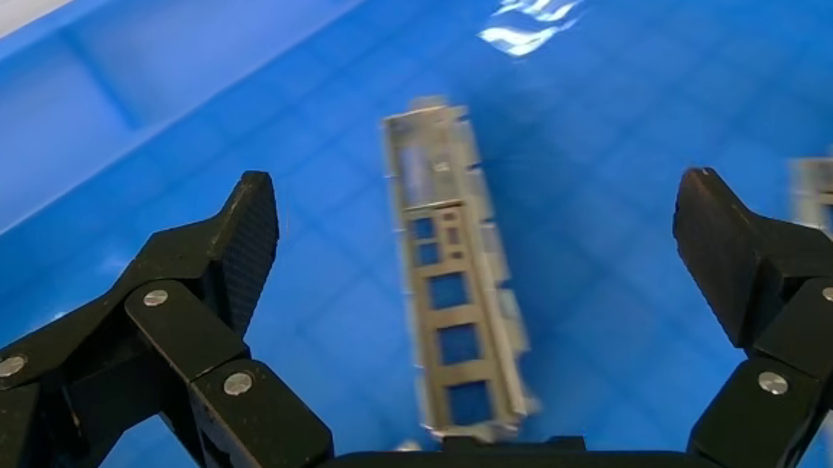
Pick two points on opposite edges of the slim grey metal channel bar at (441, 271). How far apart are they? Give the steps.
Real span ≈ 3.8 cm
Opposite edges: (405, 277), (505, 263)
Span in pixels = sqrt((505 - 405)^2 + (277 - 263)^2) = 101 px
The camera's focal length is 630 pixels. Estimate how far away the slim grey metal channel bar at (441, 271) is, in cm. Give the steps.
Distance from the camera = focal length * real span / span in pixels = 630 * 3.8 / 101 = 23.7 cm
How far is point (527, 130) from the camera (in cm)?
29.7
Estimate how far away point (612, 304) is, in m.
0.240
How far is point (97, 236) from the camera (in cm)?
28.0
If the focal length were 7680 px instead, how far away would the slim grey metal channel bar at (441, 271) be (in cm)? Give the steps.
Distance from the camera = focal length * real span / span in pixels = 7680 * 3.8 / 101 = 289.0 cm
